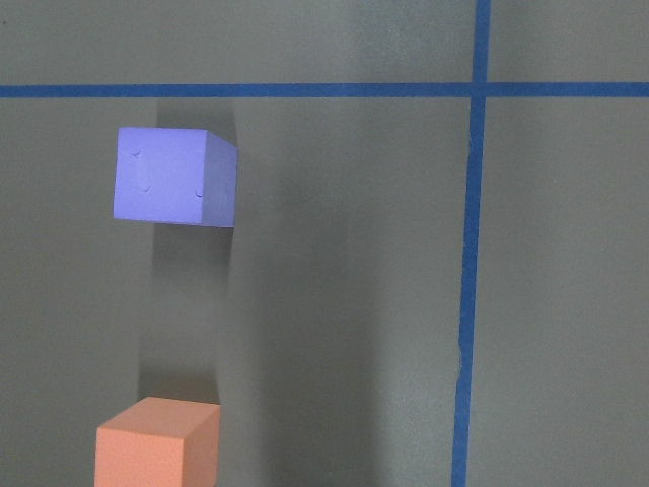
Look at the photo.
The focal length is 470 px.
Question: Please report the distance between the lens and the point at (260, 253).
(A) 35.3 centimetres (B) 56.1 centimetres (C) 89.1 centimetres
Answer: A

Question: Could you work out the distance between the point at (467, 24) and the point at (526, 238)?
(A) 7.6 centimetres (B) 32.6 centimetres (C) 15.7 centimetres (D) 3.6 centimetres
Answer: C

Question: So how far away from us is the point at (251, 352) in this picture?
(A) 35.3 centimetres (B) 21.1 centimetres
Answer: A

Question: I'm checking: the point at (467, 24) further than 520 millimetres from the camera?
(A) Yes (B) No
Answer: B

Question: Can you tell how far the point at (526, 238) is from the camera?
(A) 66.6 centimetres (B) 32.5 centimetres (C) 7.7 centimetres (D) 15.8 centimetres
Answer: B

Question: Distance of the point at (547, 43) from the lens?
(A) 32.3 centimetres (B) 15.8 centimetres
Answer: A

